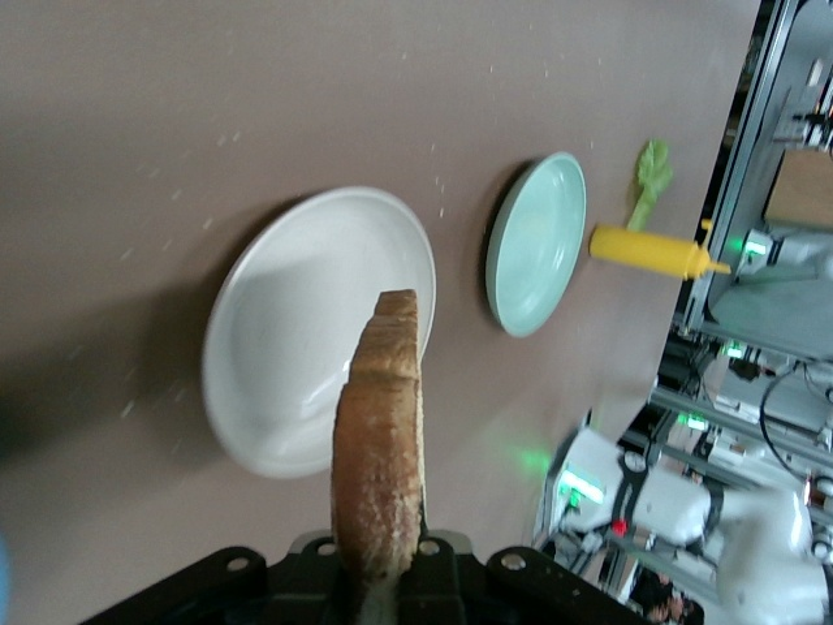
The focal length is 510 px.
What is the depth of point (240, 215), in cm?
29.0
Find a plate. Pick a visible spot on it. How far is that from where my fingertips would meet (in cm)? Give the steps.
Where the fingertips would meet: at (389, 509), depth ≈ 16.4 cm
Plate: at (296, 300), depth ≈ 33.4 cm
Ahead = object depth − fingertip depth = 33.4 − 16.4 = 17.0 cm
Right of the fingertips ≈ -7.2 cm
Down from the fingertips ≈ -7.4 cm
Distance = √(ahead² + right² + down²) = √(17.0² + (-7.2)² + (-7.4)²) = 19.9 cm
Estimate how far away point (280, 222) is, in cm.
29.7
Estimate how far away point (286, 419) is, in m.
0.358
